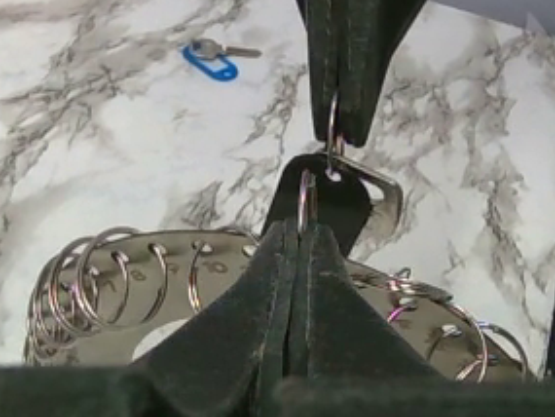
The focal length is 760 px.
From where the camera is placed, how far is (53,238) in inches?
16.56

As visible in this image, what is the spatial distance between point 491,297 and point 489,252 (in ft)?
0.112

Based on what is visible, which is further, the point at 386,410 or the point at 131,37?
the point at 131,37

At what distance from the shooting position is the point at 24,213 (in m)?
0.431

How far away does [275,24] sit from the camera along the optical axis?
1.963 ft

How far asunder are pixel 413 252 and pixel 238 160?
0.124 metres

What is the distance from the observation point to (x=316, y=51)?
163 millimetres

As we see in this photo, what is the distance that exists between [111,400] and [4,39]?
1.819 feet

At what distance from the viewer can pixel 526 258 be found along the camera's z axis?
17.56 inches

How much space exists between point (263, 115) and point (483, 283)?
0.184 m

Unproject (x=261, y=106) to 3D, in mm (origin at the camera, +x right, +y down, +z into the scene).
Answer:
(-10, -70, 522)

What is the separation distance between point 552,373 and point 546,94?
0.255 m

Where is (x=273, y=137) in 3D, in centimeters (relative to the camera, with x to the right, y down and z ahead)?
(-0.2, -4.7, 49.9)

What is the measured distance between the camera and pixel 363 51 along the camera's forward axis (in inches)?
6.31

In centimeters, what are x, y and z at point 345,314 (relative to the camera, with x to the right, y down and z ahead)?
(0.9, 1.4, 9.9)

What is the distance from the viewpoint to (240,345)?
0.090m

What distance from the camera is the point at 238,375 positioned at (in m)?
0.080

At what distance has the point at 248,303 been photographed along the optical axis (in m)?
0.104
